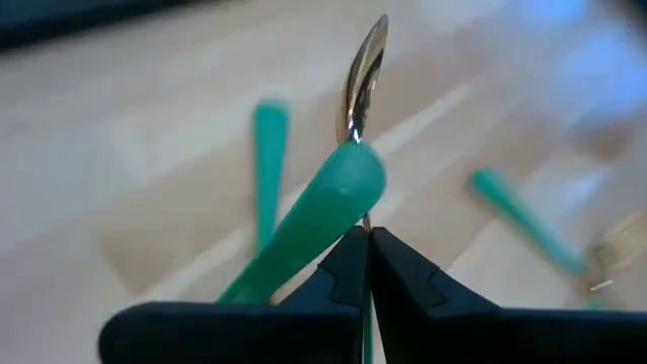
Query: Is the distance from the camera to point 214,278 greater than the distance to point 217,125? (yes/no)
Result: no
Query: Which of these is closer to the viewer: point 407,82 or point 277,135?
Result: point 277,135
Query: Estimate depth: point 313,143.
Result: 21.2 centimeters
